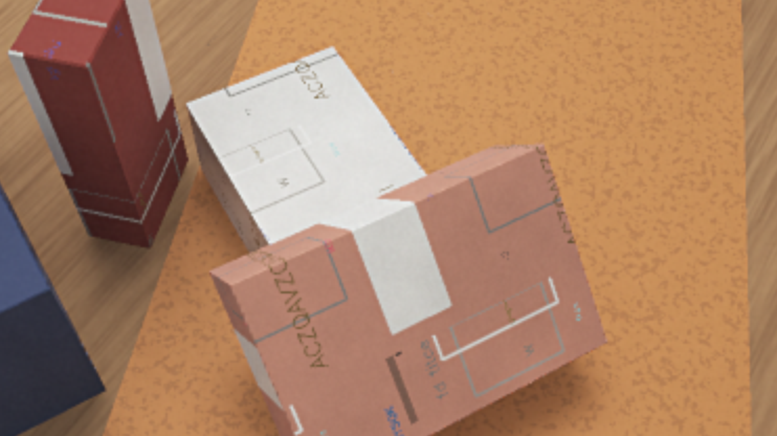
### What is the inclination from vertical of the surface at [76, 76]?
1 degree

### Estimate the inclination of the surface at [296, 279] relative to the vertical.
48 degrees

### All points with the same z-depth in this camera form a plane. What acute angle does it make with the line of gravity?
55 degrees

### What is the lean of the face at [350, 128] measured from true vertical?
90 degrees

